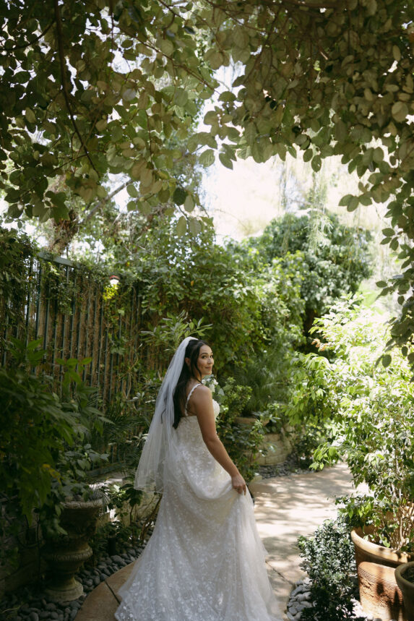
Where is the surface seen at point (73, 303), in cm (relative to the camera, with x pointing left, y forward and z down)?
(134, 563, -7)

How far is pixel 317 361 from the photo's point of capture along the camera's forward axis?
4.89 m

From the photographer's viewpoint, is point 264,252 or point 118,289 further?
point 264,252

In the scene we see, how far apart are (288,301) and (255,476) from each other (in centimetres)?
398

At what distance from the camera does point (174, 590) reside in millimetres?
3591

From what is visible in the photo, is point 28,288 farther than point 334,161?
No

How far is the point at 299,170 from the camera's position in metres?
7.86

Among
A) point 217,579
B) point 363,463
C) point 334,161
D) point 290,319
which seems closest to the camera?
point 217,579

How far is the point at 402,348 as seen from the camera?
2.63m

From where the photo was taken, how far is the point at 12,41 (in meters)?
2.77

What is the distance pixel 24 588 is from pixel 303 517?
3.56 m

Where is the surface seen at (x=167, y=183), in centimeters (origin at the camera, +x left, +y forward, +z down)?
(18, 252, -57)

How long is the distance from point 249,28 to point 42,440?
203cm

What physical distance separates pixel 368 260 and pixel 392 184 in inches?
429

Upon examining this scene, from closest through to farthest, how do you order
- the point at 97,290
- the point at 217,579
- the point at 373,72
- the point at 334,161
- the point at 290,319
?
the point at 373,72, the point at 217,579, the point at 97,290, the point at 334,161, the point at 290,319

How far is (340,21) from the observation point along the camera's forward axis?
7.63 ft

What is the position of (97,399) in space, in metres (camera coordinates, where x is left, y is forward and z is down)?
(1.00, 5.08, 0.81)

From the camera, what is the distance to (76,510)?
378 centimetres

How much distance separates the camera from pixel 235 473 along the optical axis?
3.73 meters

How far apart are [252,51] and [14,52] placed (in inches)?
45.1

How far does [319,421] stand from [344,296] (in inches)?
48.4

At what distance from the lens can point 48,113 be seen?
109 inches

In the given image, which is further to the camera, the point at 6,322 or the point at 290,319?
the point at 290,319
